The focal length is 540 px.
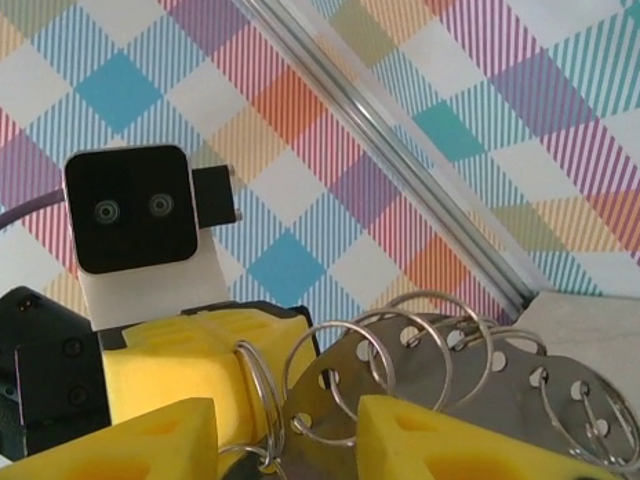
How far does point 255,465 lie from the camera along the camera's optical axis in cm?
11.4

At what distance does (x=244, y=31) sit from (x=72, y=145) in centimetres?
30.1

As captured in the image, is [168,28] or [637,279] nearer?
[637,279]

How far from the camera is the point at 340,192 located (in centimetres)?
83.1

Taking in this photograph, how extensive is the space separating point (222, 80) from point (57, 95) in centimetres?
23.0

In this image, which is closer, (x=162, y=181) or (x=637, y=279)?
(x=162, y=181)

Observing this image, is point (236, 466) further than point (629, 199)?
No

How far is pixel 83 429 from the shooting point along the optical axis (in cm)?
16.4

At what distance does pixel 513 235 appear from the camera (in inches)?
31.87

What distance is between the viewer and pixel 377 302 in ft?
2.774

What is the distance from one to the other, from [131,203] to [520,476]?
0.483 feet

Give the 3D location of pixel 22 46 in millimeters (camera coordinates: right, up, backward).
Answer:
(-401, 262, -689)

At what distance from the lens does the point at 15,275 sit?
68.1cm

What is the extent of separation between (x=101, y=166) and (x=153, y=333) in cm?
6.3

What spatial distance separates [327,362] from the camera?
12.7 centimetres

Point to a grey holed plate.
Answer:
[490, 385]

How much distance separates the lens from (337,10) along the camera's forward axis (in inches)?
27.52

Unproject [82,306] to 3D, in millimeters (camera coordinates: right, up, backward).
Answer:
(-320, -90, -707)
